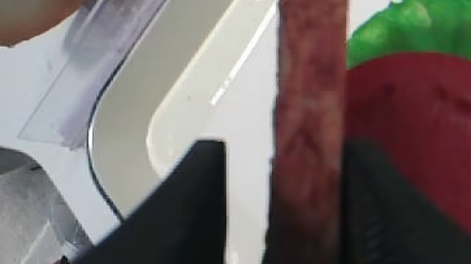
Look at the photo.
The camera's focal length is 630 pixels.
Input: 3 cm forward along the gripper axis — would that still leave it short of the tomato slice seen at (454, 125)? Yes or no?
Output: Yes.
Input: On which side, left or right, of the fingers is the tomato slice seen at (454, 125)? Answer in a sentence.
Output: Aligning the TCP with the tomato slice seen at (454, 125) requires a shift to the right.
